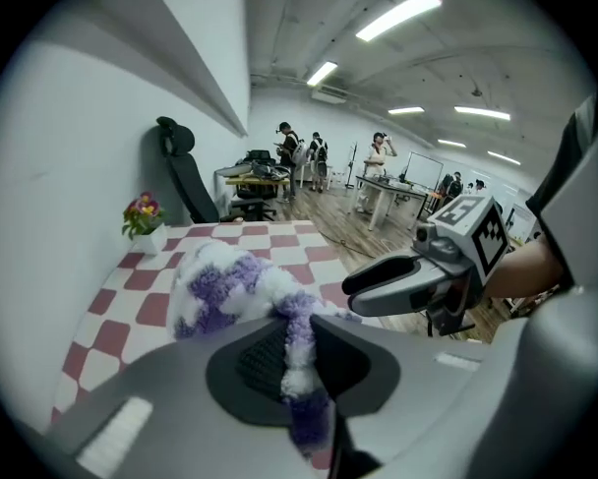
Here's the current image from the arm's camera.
The z-distance from the camera to the towel at pixel (295,355) is 0.09 m.
Of pixel (357,194) and pixel (270,171), the more distant from the viewpoint is pixel (357,194).
The camera is separated from pixel (405,154) by 4.58 m.
The towel at pixel (295,355) and pixel (399,209) sit about 4.88 m from each other.
The distance between the lens and pixel (306,102) is 3.56 m.
Pixel (399,209) lies at roughly 3.85 m from the camera.
